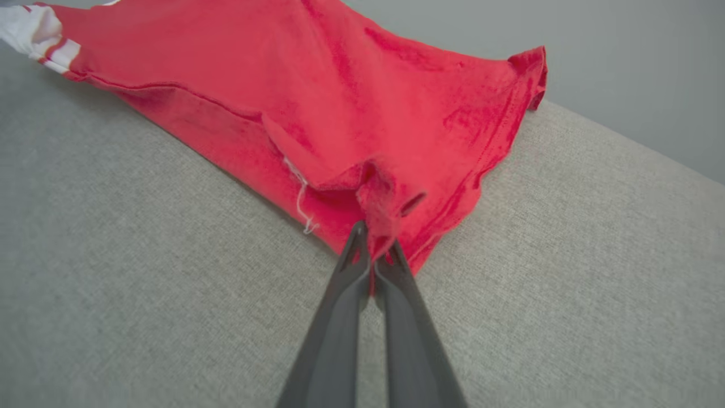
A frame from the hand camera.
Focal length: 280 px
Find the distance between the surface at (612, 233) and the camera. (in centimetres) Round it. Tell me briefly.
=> That's 18 cm.
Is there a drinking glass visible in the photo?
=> No, there is no drinking glass visible in the photo.
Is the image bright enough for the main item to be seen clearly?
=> Yes, the lighting is sufficient for the main item to be seen clearly.
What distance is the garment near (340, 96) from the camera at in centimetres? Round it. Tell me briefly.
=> It's roughly 21 cm from the lens.
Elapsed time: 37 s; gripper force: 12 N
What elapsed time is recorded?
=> 37 seconds
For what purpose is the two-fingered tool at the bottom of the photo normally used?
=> It is normally used for grasping and holding objects.
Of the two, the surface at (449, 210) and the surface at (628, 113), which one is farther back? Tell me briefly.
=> That's the surface at (628, 113).
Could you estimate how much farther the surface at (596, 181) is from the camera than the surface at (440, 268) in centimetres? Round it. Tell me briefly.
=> Around 4 cm, I think.
